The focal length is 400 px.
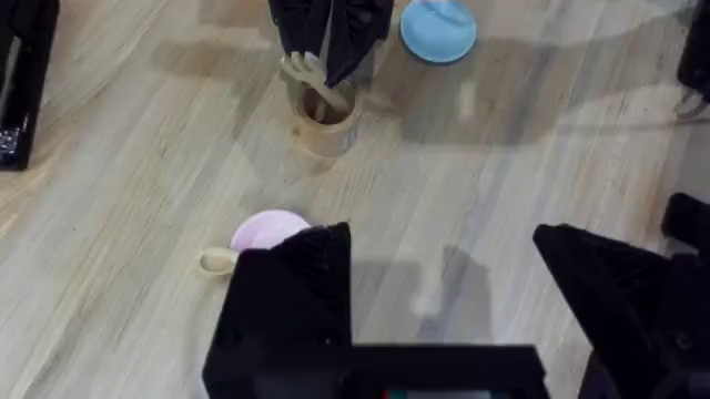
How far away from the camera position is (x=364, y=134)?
15.58 inches

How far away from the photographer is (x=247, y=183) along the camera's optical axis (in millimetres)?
378

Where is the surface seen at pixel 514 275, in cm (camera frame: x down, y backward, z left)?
(6.7, -37.5, -15.1)

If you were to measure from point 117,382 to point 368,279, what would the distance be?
226 millimetres

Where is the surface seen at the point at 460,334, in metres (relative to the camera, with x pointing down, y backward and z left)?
(0.116, -0.360, -0.097)

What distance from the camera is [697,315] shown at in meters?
0.105

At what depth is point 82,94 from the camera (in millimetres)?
387

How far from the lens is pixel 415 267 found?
0.370 meters

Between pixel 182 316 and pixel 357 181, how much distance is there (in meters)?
0.196

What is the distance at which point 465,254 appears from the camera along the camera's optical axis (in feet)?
1.233

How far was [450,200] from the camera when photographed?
38.7 centimetres

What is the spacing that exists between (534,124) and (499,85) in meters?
0.053

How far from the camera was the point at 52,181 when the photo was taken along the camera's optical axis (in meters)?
0.367

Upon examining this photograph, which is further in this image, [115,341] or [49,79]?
[49,79]

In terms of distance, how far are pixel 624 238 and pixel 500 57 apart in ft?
0.718

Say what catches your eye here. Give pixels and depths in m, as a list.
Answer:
- wooden spoon (219,263): 0.344 m
- pink plate (267,232): 0.362 m

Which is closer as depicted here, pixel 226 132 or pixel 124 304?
pixel 124 304
